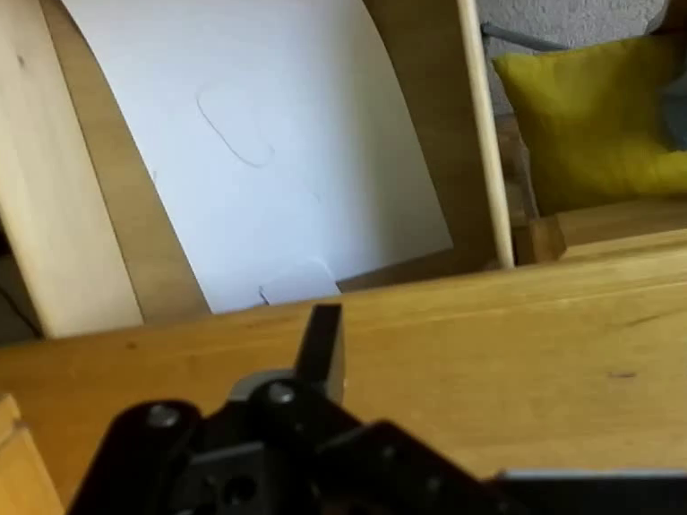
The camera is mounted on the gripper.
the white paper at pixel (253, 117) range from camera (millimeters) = 510
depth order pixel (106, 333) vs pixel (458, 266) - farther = pixel (458, 266)
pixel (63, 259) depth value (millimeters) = 503
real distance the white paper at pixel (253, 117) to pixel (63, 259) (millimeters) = 174
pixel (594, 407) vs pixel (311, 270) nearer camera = pixel (594, 407)
